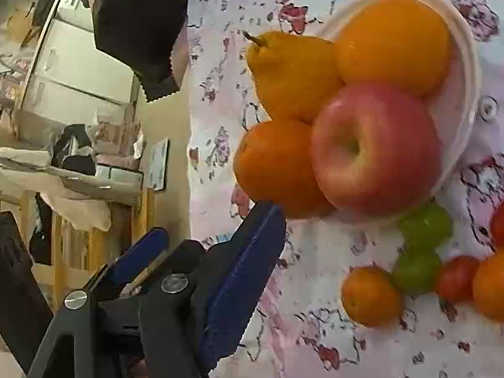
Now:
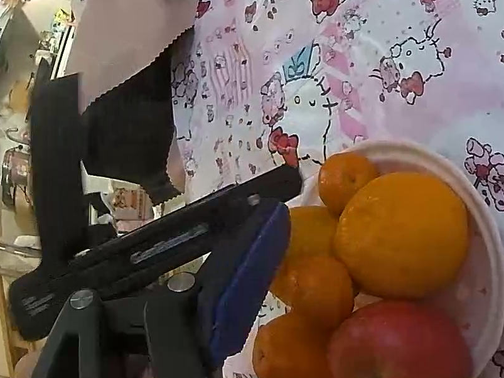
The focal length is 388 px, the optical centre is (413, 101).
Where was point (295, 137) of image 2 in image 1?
[305, 8]
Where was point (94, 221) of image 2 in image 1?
[74, 152]
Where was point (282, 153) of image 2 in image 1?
[290, 21]
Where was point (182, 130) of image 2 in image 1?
[194, 19]
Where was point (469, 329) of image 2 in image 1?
[442, 143]
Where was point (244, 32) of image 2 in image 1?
out of view
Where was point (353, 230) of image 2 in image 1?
[355, 30]
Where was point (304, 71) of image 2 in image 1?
out of view
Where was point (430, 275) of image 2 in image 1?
[414, 70]
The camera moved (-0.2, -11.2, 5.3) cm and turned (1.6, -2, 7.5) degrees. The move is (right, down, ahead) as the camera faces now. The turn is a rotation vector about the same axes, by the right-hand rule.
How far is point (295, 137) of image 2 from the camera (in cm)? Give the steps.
Match in image 1: (305, 8)
Lens distortion: too large to triangulate
Depth by eye ~ 36.6 cm
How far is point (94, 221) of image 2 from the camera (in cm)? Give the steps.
Match in image 1: (74, 152)
Lens distortion: too large to triangulate
Depth by eye ~ 164.2 cm
